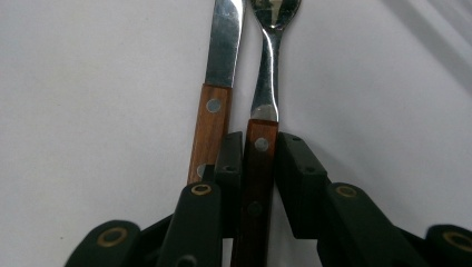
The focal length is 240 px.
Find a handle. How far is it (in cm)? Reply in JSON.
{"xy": [215, 97], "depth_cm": 10.5}
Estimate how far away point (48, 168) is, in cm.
11.2
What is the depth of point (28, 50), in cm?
11.5
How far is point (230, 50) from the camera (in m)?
0.110
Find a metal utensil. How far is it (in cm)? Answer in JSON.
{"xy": [228, 12], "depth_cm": 11.1}
